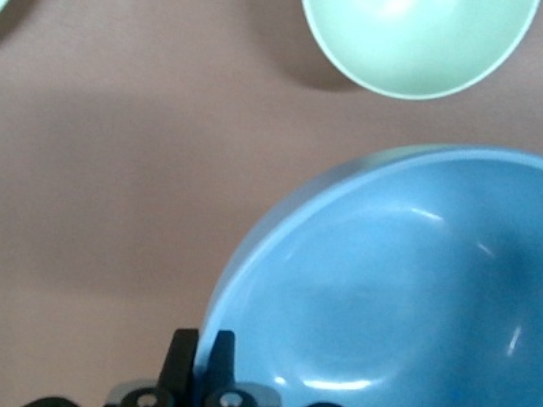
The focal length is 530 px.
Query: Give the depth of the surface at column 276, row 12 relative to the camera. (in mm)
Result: The surface at column 276, row 12 sits about 333 millimetres away.
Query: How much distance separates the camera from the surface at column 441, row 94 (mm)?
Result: Estimated at 303 millimetres.
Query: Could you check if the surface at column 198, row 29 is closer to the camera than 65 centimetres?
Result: yes
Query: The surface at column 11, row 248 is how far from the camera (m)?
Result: It's 0.354 metres away.
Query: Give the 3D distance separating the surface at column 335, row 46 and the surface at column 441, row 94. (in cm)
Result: I get 6.6 centimetres.
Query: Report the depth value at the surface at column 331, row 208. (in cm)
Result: Somewhere near 17.5 centimetres.
